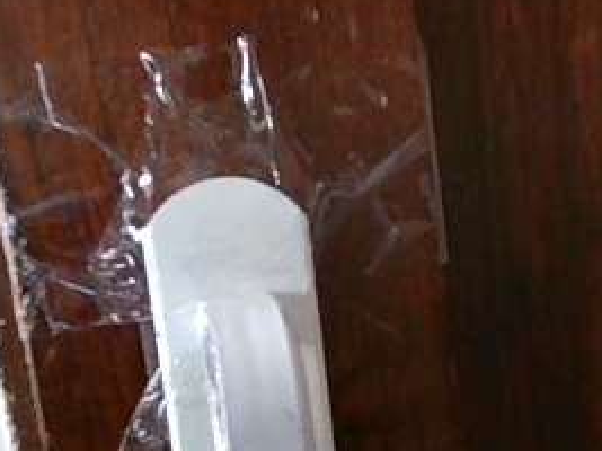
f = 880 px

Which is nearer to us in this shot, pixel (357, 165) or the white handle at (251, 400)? The white handle at (251, 400)
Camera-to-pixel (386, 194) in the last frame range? 16.9 cm
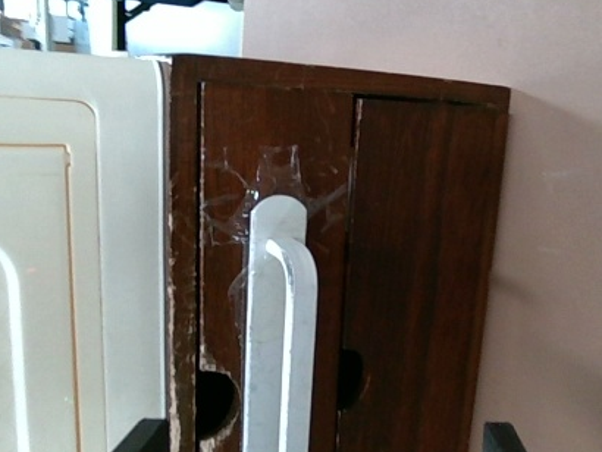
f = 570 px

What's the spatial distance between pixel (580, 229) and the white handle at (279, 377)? 18.5 cm
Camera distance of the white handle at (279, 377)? 29.9 cm
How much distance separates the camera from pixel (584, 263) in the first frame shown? 21.6 cm
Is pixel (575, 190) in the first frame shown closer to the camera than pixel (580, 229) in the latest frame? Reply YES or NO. YES
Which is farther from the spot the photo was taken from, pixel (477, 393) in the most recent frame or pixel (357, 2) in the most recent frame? Pixel (357, 2) in the most recent frame
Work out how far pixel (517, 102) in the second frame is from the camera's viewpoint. 34.2 cm
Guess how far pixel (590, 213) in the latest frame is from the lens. 29.9 cm
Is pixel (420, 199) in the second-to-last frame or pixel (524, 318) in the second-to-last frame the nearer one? Pixel (420, 199) in the second-to-last frame
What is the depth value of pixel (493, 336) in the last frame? 37.3 cm
